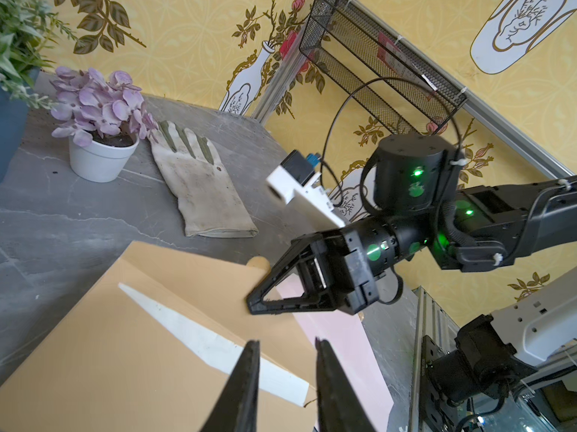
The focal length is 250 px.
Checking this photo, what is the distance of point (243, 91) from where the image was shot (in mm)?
755

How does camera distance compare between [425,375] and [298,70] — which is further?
[298,70]

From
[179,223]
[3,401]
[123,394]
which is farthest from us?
[179,223]

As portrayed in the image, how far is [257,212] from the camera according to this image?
1.564 feet

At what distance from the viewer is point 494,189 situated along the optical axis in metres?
0.261

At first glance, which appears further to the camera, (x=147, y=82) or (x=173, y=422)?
(x=147, y=82)

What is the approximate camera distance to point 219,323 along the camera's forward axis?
0.219m

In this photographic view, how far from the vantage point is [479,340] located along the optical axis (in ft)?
1.340

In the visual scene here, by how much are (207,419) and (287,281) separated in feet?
0.608

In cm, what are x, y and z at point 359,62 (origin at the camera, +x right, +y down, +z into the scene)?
(20.2, -41.3, 71.5)

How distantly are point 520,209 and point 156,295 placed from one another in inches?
13.18

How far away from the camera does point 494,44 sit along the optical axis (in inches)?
23.33

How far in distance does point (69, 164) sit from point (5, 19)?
0.169m

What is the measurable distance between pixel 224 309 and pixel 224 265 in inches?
1.46

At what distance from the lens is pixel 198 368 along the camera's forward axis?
20.8 centimetres

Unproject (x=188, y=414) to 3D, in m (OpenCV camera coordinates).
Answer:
(-0.078, 0.144, 0.196)

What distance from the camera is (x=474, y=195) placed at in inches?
10.15

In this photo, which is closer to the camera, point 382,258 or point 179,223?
point 382,258

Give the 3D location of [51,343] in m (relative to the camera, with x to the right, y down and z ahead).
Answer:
(-0.170, 0.086, 0.179)

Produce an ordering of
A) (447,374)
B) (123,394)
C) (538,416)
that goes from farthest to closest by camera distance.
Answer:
(538,416) → (447,374) → (123,394)

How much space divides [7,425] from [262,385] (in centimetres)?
15.7

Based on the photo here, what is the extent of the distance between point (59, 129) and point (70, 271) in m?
0.125

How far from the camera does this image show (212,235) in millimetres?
360
